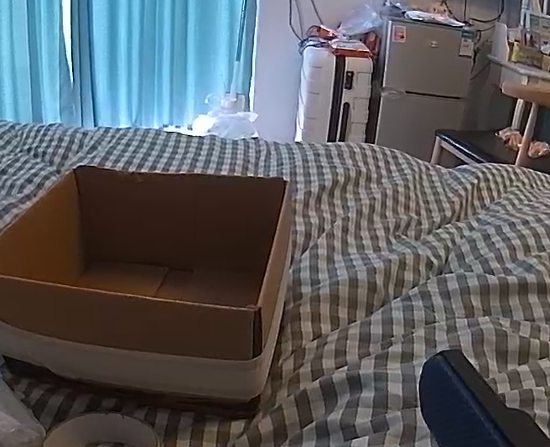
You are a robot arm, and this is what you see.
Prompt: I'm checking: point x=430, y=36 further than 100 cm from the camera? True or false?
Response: True.

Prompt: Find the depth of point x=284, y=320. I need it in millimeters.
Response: Roughly 459 mm from the viewpoint.

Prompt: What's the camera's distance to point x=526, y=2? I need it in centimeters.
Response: Depth: 218.4 cm.

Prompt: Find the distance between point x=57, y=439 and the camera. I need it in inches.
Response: 12.6 in or so.

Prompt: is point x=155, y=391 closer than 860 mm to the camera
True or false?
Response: True.

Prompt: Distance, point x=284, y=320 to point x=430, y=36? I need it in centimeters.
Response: Somewhere around 188.8 cm.

